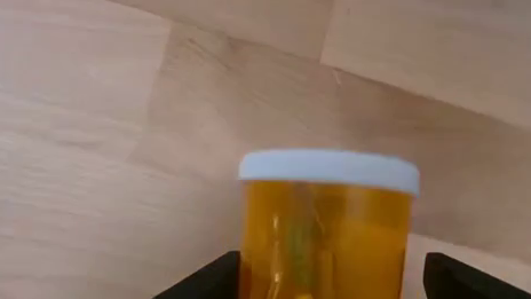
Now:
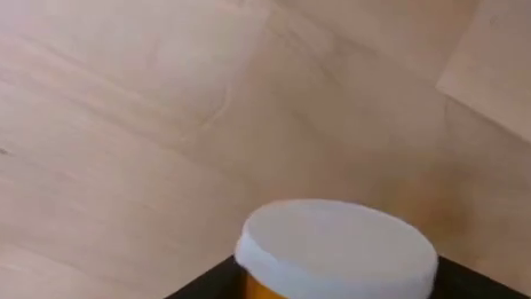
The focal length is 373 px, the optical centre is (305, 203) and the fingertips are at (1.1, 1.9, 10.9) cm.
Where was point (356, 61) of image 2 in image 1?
[248, 53]
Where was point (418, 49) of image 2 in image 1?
[297, 37]
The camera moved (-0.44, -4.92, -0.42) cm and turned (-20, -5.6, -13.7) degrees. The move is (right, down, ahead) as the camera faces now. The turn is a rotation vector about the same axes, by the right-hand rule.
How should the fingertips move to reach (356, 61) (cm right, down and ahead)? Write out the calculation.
Match in image 1: (248, 53)
Lens distortion: small
Corrected for the turn = (248, 53) rotated by (20, 5.6, 13.7) degrees = (340, -137)
Disparity in y = -137 - 61 = -198 px
Pixels from centre = -137 - 203 = -340 px
Depth = (focal length * move down - pixels from centre * move ahead) / disparity = (373 * (-4.92) - (-340) * (-0.42)) / (-198) = (-1835.16 - 142.8) / (-198) = -1977.96 / (-198) = 10.0 cm
Right of the camera = (x - centre x) * depth / focal length = (356 - 305) * 10.0 / 373 = 1.4 cm
Down from the camera = (y - centre y) * depth / focal length = (61 - 203) * 10.0 / 373 = -3.8 cm
Offset = (right, down, depth) - fingertips = (1.4, -3.8, 10.0) - (1.1, 1.9, 10.9) = (0.3, -5.7, -0.9) cm
Would closing now pinch that exact spot? no
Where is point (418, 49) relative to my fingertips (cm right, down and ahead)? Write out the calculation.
Match in image 1: (297, 37)
Lens distortion: small
Corrected for the turn = (297, 37) rotated by (20, 5.6, 13.7) degrees = (406, -149)
Disparity in y = -149 - 49 = -198 px
Pixels from centre = -149 - 203 = -352 px
Depth = (focal length * move down - pixels from centre * move ahead) / disparity = (373 * (-4.92) - (-352) * (-0.42)) / (-198) = (-1835.16 - 147.84) / (-198) = -1983 / (-198) = 10.0 cm
Right of the camera = (x - centre x) * depth / focal length = (418 - 305) * 10.0 / 373 = 3.0 cm
Down from the camera = (y - centre y) * depth / focal length = (49 - 203) * 10.0 / 373 = -4.1 cm
Offset = (right, down, depth) - fingertips = (3.0, -4.1, 10.0) - (1.1, 1.9, 10.9) = (1.9, -6.0, -0.9) cm
Would closing now pinch that exact spot? no
